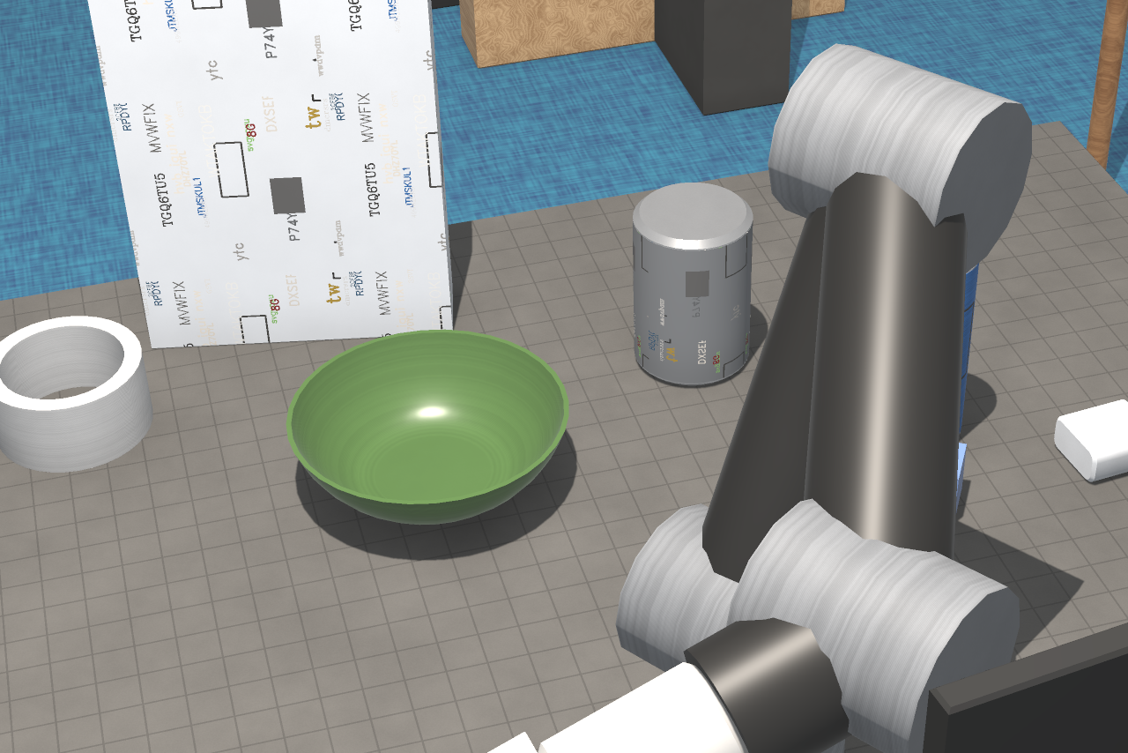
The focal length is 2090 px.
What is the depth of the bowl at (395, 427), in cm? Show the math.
Physical size: about 16.4 cm
Opposite edges: (286, 427), (565, 427)
Size in the image = 565 - 286 = 279 px
Distance from the camera = focal length * physical size / size in the image = 2090 * 16.4 / 279 = 122.9 cm
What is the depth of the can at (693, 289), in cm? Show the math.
Physical size: about 12.6 cm
Opposite edges: (693, 182), (693, 384)
Size in the image = 384 - 182 = 202 px
Distance from the camera = focal length * physical size / size in the image = 2090 * 12.6 / 202 = 130.4 cm
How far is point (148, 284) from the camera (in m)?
1.345
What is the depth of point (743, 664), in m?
0.817
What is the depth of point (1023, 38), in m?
3.100
